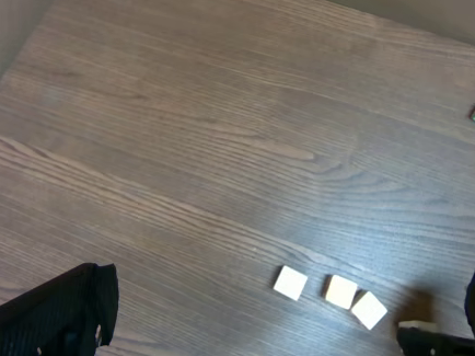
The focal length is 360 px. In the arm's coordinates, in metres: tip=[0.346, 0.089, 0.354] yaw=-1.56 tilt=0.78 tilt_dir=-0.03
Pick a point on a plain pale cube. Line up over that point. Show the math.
Plain pale cube: pixel (342, 288)
Where the gripper would land: (266, 280)
Gap right in the image ≈ 0.087 m
Gap up in the image ≈ -0.008 m
Image right, in the arm's axes = (cos(yaw), sin(yaw)) = (cos(-1.56), sin(-1.56)) = (0.011, -1.000)
Image up, in the arm's axes = (-sin(yaw), cos(yaw)) = (1.000, 0.011)
Move = gap right × image right + gap up × image up = 0.087 × (0.011, -1.000) + (-0.008) × (1.000, 0.011) = (-0.007, -0.087) m
Goal = tip + move = (0.346, 0.089) + (-0.007, -0.087) = (0.339, 0.002) m
Length of the move = √((-0.007)² + (-0.087)²) = 0.087 m
Lined up already (within 0.02 m)? 0.087 ≥ 0.02, so no
